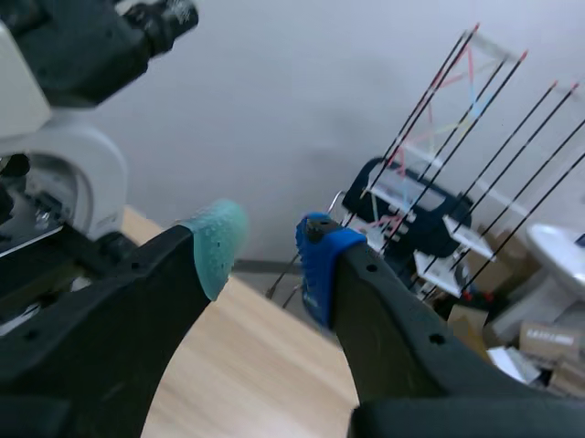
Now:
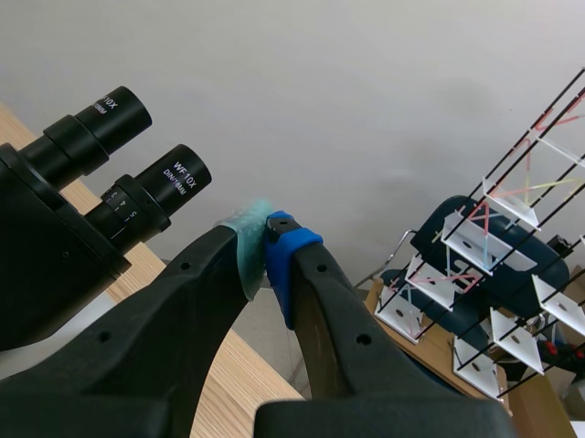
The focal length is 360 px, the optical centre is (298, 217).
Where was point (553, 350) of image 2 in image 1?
[469, 296]
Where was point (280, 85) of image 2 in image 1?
[208, 59]
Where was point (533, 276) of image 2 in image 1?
[443, 215]
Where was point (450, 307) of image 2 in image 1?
[380, 248]
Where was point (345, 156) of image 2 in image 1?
[274, 128]
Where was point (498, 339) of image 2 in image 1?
[422, 272]
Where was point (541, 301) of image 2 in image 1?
[451, 232]
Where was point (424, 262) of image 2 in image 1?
[353, 215]
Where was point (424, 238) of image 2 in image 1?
[353, 197]
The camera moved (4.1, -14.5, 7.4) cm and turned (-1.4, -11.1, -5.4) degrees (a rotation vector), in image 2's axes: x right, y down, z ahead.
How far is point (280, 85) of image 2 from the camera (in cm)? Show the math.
In image 1: (208, 59)
Lens distortion: small
With the camera's turn undone = (208, 59) rotated by (1.4, 11.1, 5.4) degrees = (294, 48)
Shift in y = 48 - 85 = -37 px
Pixels from centre = 48 - 217 = -169 px
Depth = (focal length * move down - pixels from centre * move ahead) / shift = (360 * (-14.5) - (-169) * 7.4) / (-37) = (-5220 - (-1250.6)) / (-37) = -3969.4 / (-37) = 107.3 cm
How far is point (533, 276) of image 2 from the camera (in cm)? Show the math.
In image 1: (443, 215)
Lens distortion: small
With the camera's turn undone = (443, 215) rotated by (1.4, 11.1, 5.4) degrees = (532, 224)
Shift in y = 224 - 276 = -52 px
Pixels from centre = 224 - 217 = 7 px
Depth = (focal length * move down - pixels from centre * move ahead) / shift = (360 * (-14.5) - 7 * 7.4) / (-52) = (-5220 - 51.8) / (-52) = -5271.8 / (-52) = 101.4 cm
